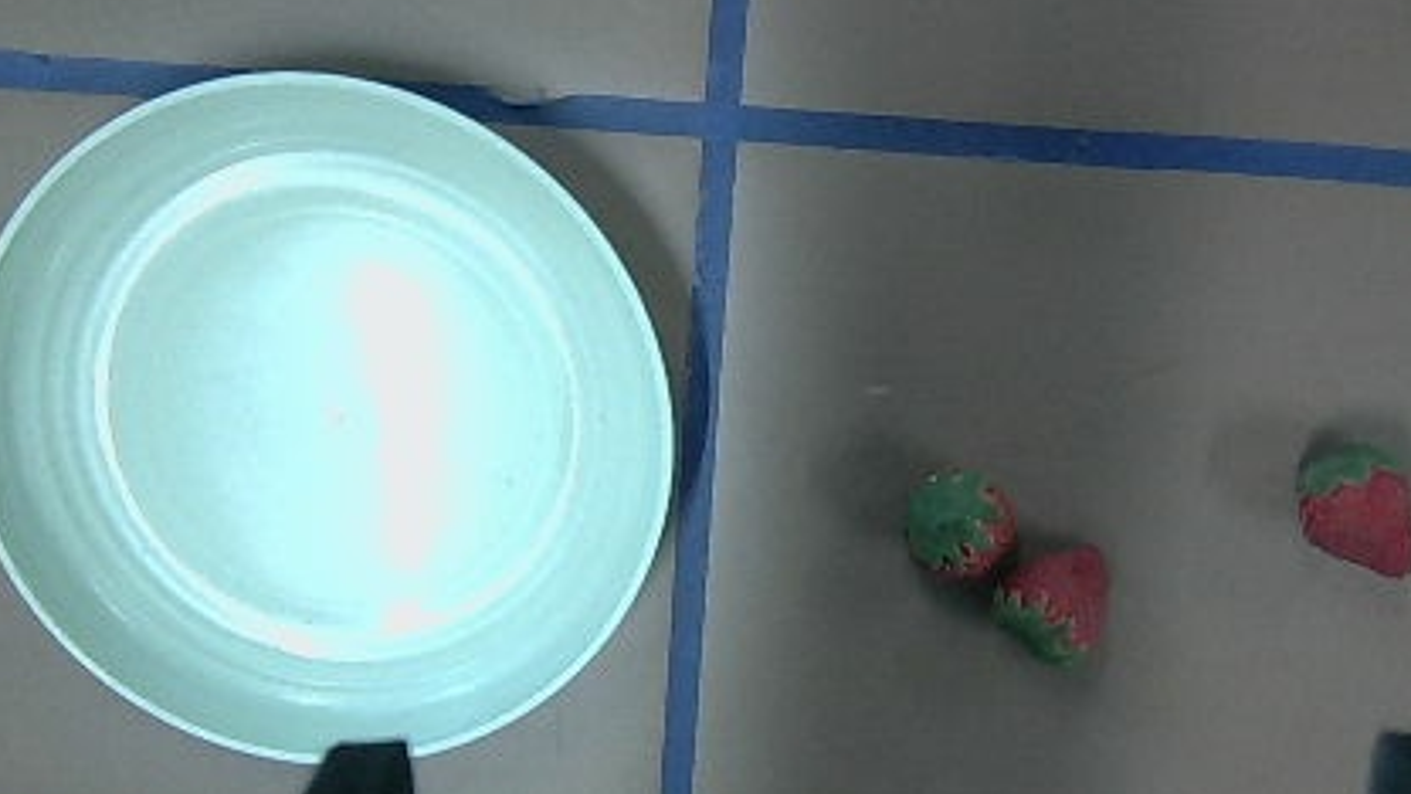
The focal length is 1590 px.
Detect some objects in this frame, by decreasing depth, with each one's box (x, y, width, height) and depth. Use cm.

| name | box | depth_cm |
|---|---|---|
| red strawberry | [990, 546, 119, 119] | 43.7 |
| red strawberry | [906, 468, 112, 112] | 43.3 |

